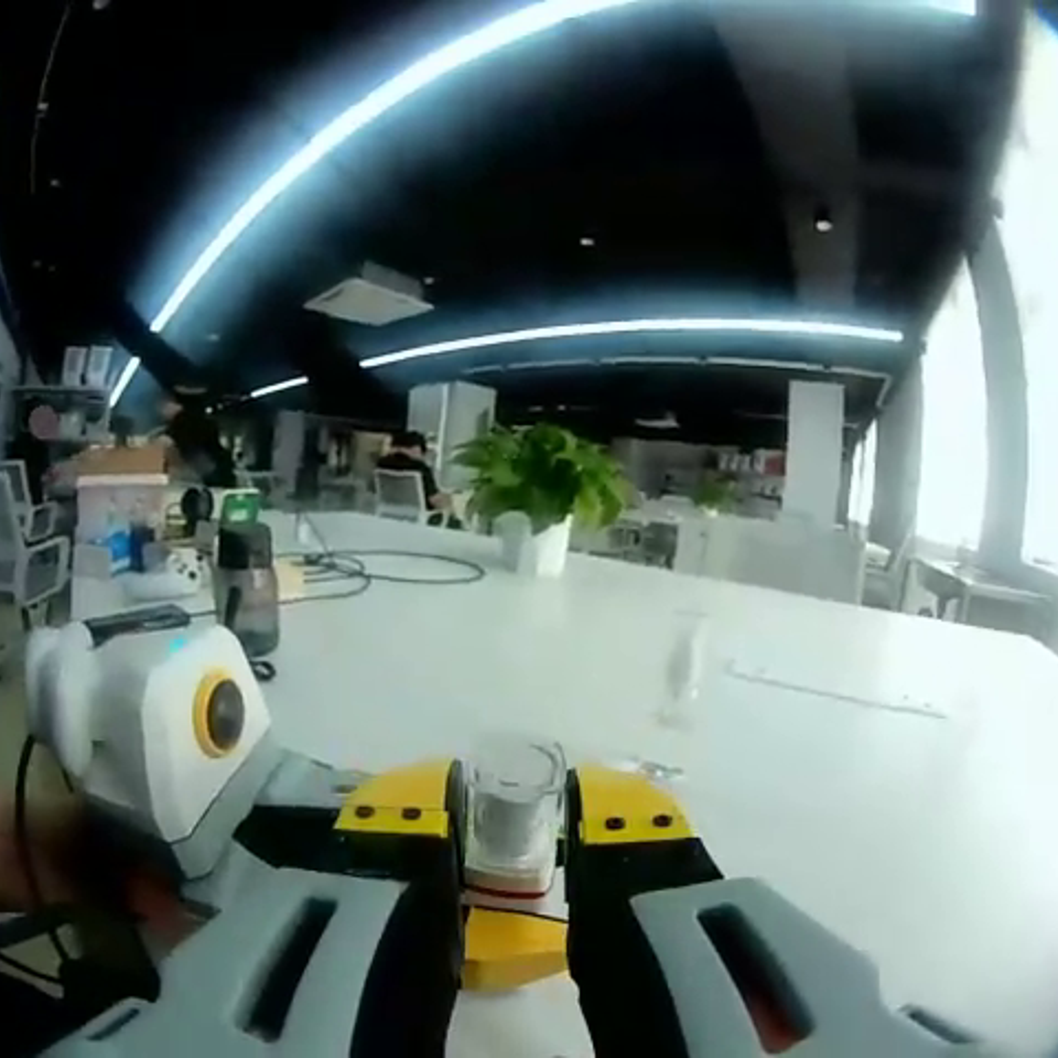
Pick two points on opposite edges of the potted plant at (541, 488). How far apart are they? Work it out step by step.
Real size ≈ 27.9 cm
Edge pixels: (490, 524), (601, 447)
Apparent size = √((601 - 490)² + (524 - 447)²) = 135 px
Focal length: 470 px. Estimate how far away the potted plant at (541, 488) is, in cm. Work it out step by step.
Distance = focal length · real size / apparent size = 470 · 27.9 / 135 = 97.1 cm
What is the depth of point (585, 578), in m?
1.023
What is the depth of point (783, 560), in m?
1.114
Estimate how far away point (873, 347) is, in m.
3.237
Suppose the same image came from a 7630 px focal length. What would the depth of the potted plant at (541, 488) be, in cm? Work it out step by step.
Distance = focal length · real size / apparent size = 7630 · 27.9 / 135 = 1576.9 cm
